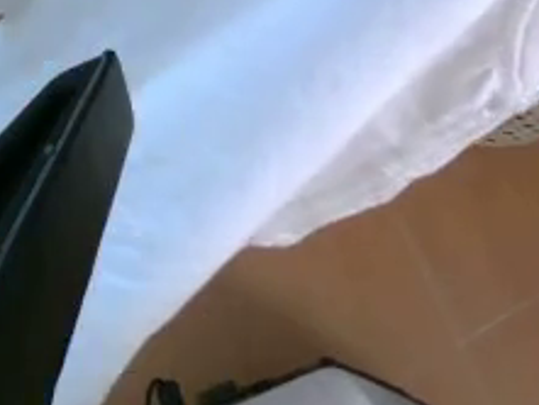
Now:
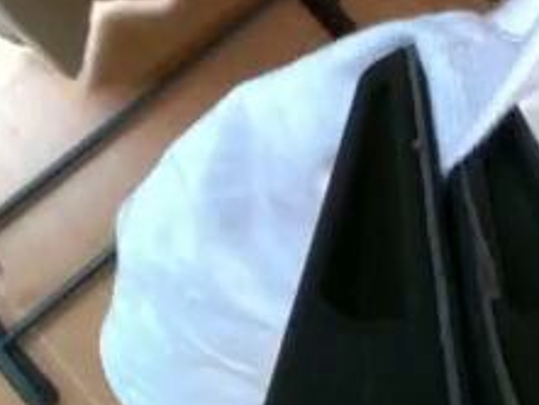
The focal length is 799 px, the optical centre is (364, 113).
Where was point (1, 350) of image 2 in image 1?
out of view
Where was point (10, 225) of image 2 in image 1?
out of view
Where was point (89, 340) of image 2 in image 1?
out of view
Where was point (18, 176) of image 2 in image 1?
out of view
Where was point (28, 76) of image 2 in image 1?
out of view
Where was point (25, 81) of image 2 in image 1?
out of view
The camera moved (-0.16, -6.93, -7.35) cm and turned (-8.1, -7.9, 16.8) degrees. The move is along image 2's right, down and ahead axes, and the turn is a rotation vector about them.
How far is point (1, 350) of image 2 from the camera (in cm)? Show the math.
Same point in image 1: out of view, so can't triangulate
Depth: about 121.1 cm
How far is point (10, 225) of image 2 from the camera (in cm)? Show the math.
Same point in image 1: out of view, so can't triangulate
Depth: about 127.3 cm
